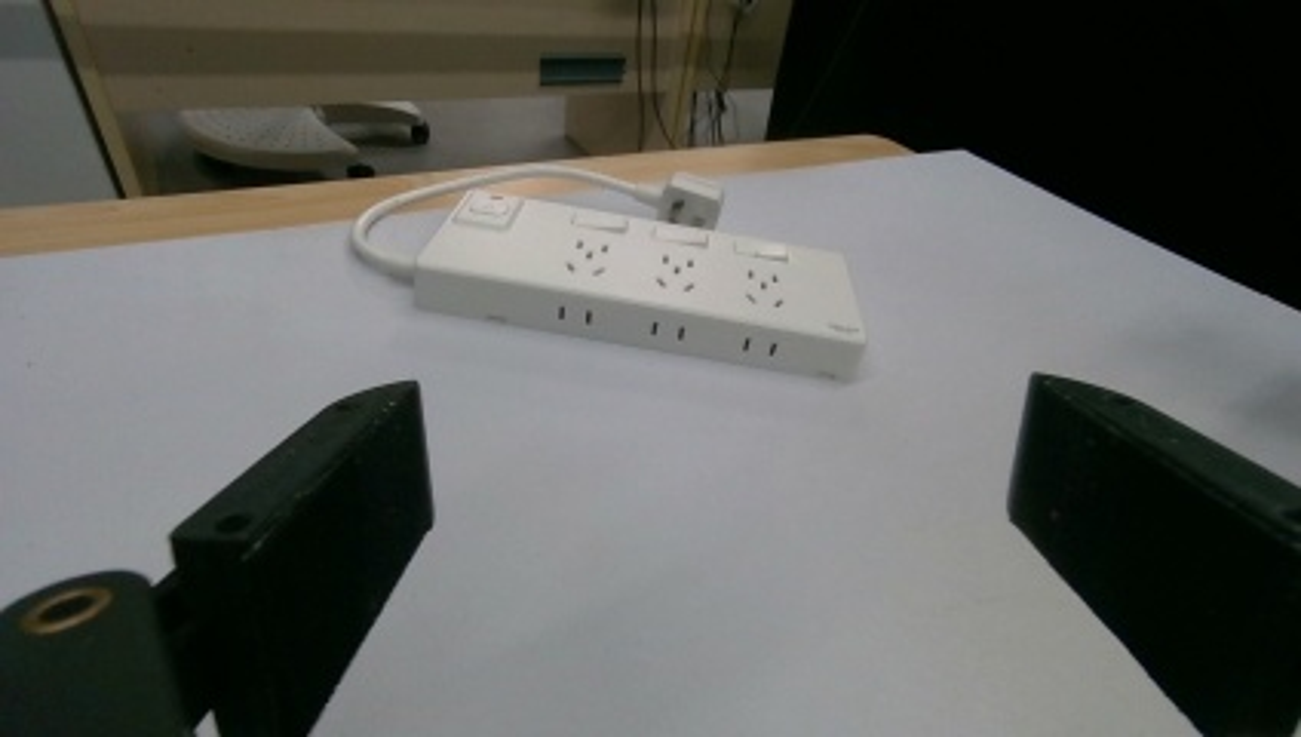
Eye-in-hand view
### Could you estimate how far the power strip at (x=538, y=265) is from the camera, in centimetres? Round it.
The depth is 32 centimetres.

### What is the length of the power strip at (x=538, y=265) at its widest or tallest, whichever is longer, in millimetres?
It measures roughly 211 millimetres.

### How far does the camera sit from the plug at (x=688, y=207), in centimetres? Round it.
The camera is 39 centimetres from the plug at (x=688, y=207).

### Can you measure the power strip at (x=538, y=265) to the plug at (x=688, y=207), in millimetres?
The distance is about 117 millimetres.

